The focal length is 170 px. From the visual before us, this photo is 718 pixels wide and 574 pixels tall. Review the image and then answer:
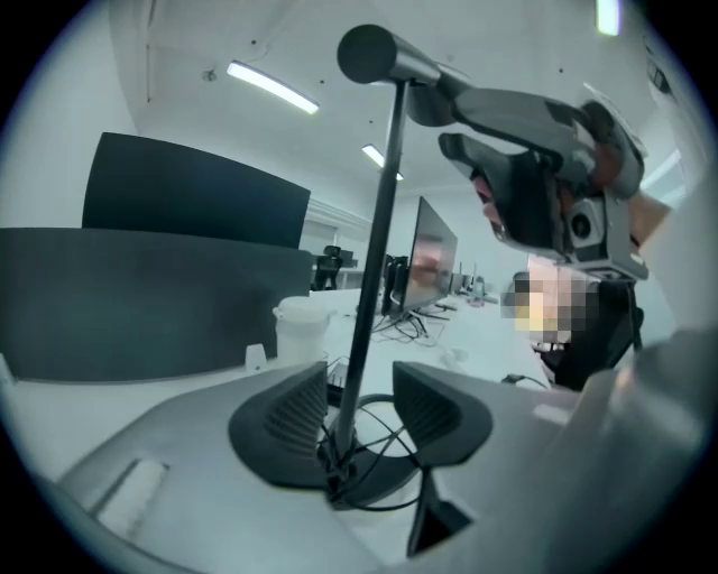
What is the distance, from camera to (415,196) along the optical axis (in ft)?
13.020

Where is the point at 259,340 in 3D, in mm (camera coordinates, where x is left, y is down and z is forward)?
(206, 118, 310)

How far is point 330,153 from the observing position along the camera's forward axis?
322.1cm

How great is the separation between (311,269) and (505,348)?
749 millimetres

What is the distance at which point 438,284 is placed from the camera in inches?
30.37

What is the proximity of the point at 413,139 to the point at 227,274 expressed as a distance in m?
3.921

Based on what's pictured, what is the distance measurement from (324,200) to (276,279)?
387.2 centimetres

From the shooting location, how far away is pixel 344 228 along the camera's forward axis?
4590mm

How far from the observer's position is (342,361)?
1.305ft

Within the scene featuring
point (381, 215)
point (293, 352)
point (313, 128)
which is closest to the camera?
point (381, 215)

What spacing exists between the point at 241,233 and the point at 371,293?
473 millimetres

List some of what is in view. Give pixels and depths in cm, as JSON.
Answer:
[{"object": "white cup", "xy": [301, 331], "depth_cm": 22.4}, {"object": "thin black stem", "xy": [376, 259], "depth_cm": 9.8}]

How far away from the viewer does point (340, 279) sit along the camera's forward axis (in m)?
4.131

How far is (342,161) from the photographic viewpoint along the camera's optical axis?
3541 mm

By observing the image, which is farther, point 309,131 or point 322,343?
point 309,131

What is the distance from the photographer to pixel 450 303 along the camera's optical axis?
4.353 ft

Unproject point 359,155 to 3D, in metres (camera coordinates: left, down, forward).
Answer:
(0.007, -2.907, 3.304)

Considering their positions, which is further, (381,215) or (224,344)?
(224,344)
